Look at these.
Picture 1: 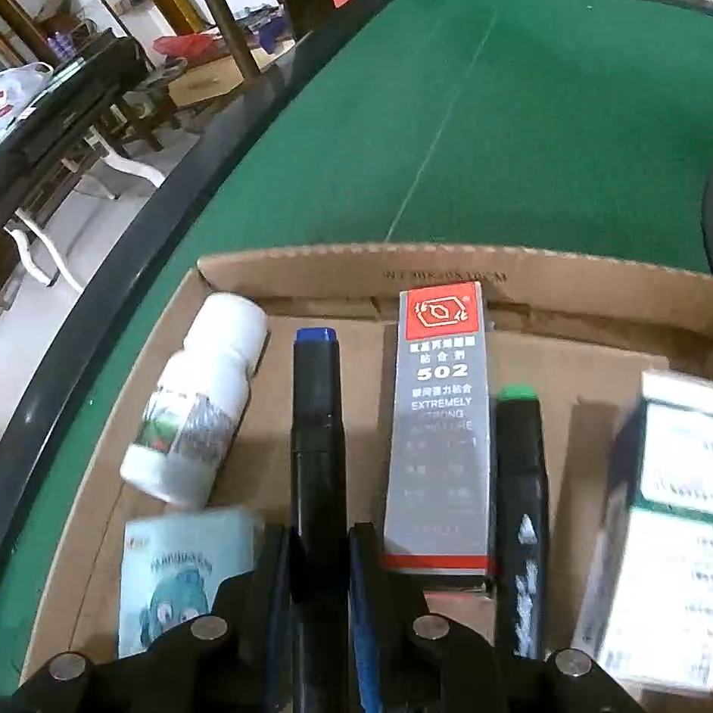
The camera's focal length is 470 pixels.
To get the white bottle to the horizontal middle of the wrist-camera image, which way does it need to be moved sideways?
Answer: right
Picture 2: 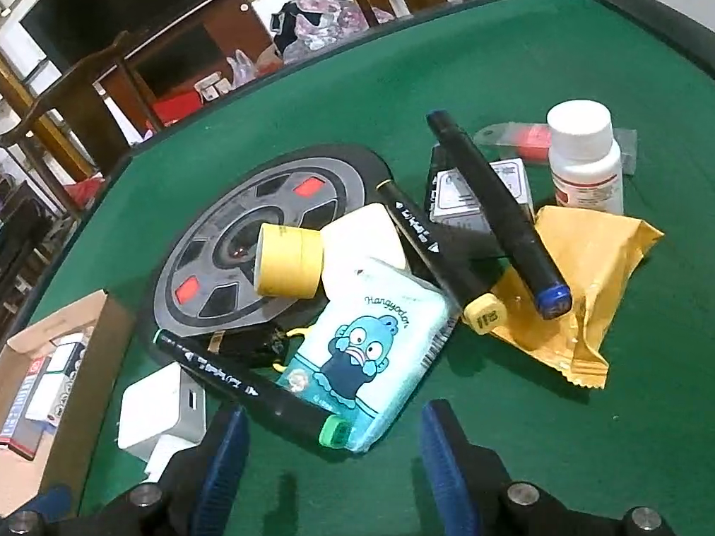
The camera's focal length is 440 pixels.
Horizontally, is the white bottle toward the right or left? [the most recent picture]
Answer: right
